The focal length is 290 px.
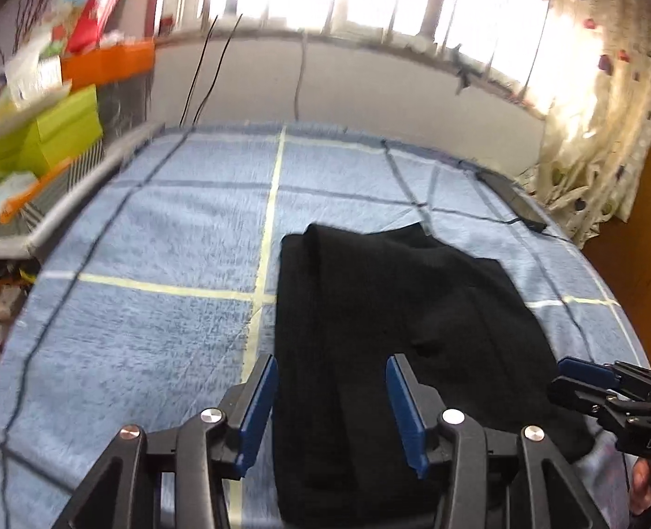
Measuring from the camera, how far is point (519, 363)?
0.15 m

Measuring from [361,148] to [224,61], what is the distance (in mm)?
396

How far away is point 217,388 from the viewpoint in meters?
0.14

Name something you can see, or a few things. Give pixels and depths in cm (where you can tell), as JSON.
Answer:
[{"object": "checked blue bedcover", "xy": [157, 255], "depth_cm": 19.9}, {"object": "patterned curtain", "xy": [600, 120]}, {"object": "pants", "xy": [404, 320], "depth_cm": 16.1}]

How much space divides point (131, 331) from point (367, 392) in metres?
0.15

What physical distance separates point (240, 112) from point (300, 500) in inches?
27.19

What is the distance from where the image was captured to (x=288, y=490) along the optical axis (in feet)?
0.30

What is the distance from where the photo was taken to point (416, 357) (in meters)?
0.14

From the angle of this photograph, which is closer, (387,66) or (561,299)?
(561,299)

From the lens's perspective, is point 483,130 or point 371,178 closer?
point 371,178

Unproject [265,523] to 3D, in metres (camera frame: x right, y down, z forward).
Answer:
(-0.028, 0.116, 0.087)

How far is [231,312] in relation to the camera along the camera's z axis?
0.17 metres

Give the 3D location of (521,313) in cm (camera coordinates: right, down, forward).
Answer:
(15.8, 3.7, 18.9)

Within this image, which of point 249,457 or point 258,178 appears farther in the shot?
point 258,178

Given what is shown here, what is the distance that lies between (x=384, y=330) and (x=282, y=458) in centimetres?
8.6

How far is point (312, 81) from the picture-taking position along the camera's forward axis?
54.7cm

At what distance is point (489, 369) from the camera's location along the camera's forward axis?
5.63 inches

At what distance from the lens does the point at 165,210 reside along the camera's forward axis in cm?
24.0
